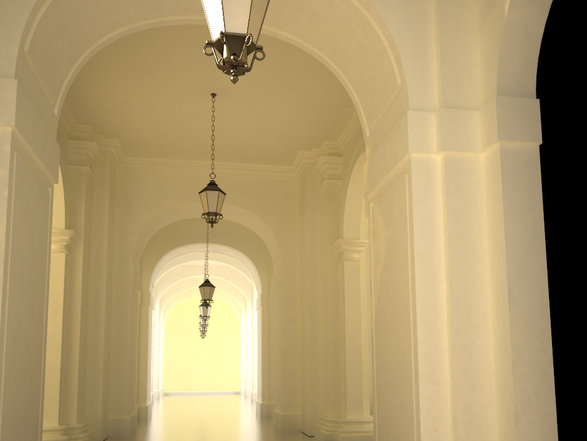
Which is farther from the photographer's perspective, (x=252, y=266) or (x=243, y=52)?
(x=252, y=266)

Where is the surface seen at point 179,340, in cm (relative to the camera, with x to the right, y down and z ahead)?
(-812, 848, 3830)

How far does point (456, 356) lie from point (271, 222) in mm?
9338

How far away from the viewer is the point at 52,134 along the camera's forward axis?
6.16 m

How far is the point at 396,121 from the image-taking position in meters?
5.92

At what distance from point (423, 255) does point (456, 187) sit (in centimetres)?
74

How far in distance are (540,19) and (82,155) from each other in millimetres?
9288

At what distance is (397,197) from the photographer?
5759 mm

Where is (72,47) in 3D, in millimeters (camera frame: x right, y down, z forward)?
(-2349, -1815, 6188)

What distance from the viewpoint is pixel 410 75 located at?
5.67 meters

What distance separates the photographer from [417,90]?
222 inches

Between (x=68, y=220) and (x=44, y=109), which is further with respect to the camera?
(x=68, y=220)

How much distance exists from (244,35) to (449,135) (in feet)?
8.53

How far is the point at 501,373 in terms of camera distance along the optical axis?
4.79 meters

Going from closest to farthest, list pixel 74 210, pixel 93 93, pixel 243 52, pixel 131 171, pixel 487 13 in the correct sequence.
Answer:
pixel 243 52 → pixel 487 13 → pixel 93 93 → pixel 74 210 → pixel 131 171

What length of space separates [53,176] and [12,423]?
2.66m

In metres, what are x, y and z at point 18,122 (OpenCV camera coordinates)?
(-2.38, -0.83, 4.94)

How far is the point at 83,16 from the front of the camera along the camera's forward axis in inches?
238

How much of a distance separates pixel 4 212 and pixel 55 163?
157 centimetres

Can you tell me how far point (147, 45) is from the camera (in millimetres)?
9177

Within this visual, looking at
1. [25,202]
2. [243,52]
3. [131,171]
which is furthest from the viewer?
[131,171]

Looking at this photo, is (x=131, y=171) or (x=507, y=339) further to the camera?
(x=131, y=171)

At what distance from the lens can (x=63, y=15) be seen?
573 centimetres
